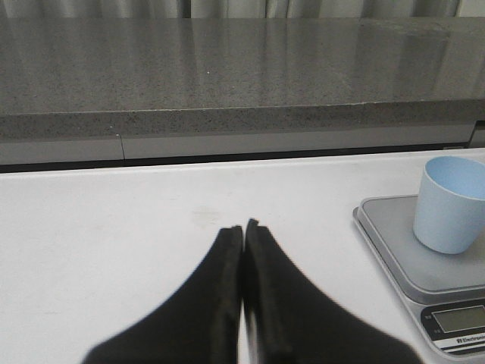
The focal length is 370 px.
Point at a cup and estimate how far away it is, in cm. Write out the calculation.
Location: (450, 208)
Opposite edges: (449, 156), (449, 253)
Span in the image = 253 − 156 = 97 px
Actual span ≈ 10.0 cm
Depth = focal length × actual span ÷ span in the image = 370 × 10.0 ÷ 97 = 38.1 cm
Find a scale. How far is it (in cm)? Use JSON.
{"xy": [440, 287], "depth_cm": 35.6}
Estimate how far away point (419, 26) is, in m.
1.01
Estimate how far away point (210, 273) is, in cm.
8.9
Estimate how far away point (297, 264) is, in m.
0.42
